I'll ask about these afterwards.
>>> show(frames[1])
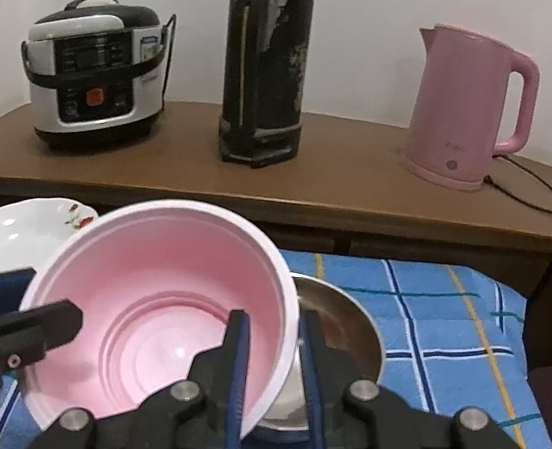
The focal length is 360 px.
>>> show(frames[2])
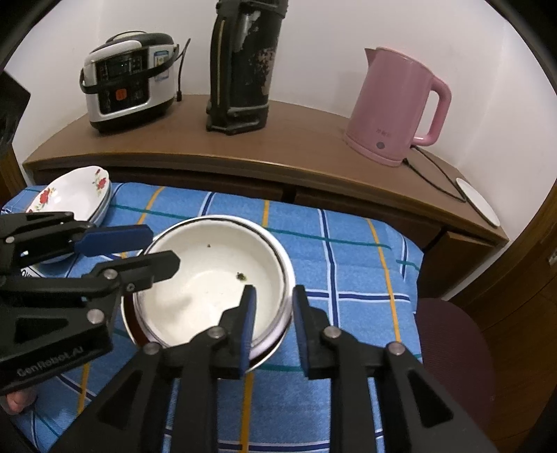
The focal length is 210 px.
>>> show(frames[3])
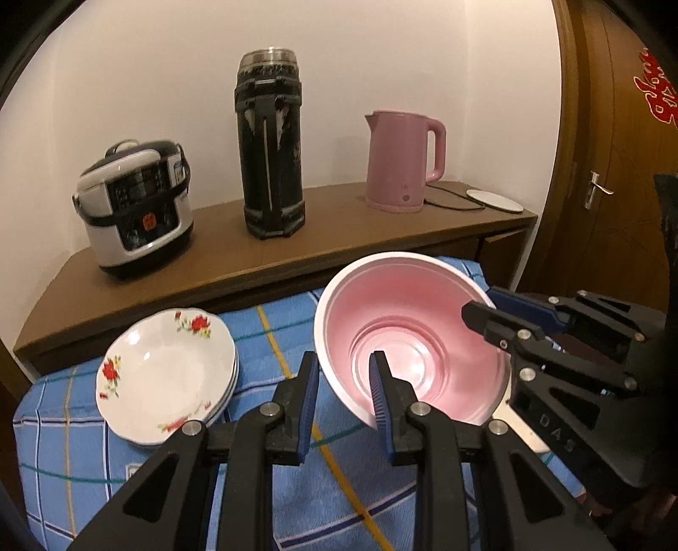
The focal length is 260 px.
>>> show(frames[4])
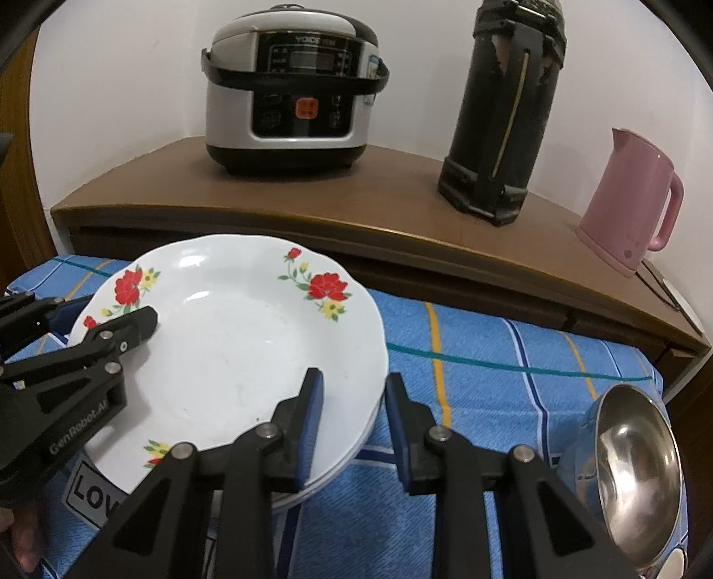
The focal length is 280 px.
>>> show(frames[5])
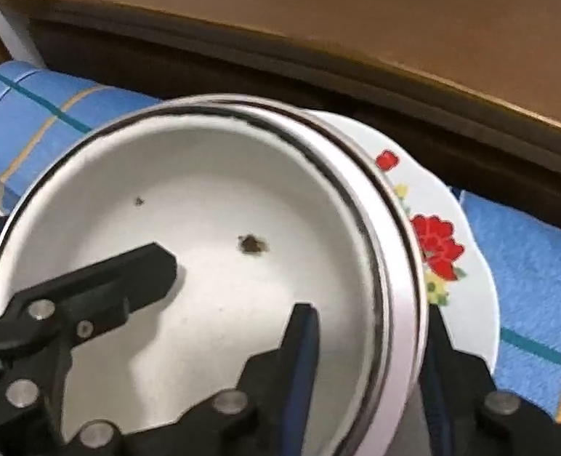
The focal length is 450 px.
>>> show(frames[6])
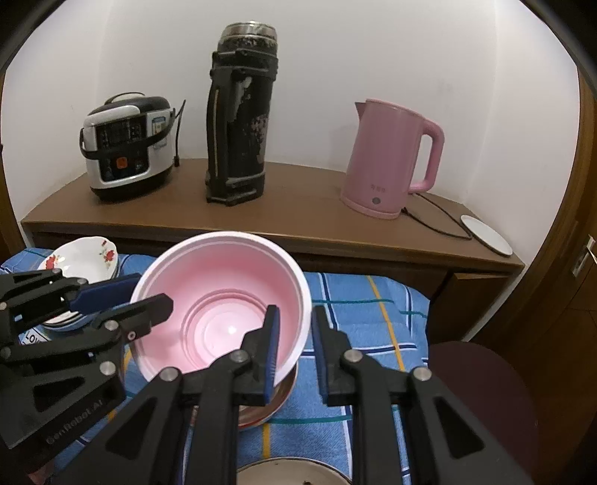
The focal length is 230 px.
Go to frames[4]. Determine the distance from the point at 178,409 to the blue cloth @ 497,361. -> Approximately 0.218 meters.
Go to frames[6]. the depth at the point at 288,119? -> Estimated at 0.572 meters.
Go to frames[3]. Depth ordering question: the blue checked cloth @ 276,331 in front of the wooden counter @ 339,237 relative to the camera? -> Yes.
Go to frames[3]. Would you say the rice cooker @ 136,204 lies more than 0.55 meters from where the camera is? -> No.
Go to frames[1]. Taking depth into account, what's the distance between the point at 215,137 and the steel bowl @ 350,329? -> That's roughly 0.394 meters.
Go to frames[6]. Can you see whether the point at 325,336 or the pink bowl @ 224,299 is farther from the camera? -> The pink bowl @ 224,299 is further.
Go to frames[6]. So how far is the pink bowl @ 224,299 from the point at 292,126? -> My estimate is 0.577 meters.
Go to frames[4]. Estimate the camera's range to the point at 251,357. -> About 0.154 meters.
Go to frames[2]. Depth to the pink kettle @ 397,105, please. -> It's 0.280 meters away.
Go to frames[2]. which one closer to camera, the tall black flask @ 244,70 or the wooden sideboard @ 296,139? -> Closer: the tall black flask
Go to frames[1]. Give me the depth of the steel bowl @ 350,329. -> 0.244 meters or so.
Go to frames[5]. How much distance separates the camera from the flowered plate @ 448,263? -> The depth is 0.146 meters.
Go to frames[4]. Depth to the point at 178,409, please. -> The depth is 0.119 meters.
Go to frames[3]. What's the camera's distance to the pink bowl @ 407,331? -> Close to 0.191 meters.
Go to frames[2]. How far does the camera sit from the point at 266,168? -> I'd say 0.288 meters.
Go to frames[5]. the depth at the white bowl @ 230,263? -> Close to 0.148 meters.
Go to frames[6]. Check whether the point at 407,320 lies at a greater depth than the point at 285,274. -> Yes.
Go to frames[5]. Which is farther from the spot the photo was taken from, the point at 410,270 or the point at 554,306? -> The more distant is the point at 554,306.
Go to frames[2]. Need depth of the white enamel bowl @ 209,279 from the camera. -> 0.175 meters.
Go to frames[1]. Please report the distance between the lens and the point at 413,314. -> Estimated at 0.323 meters.
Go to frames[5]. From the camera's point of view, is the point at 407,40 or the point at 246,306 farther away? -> The point at 407,40 lies farther out.
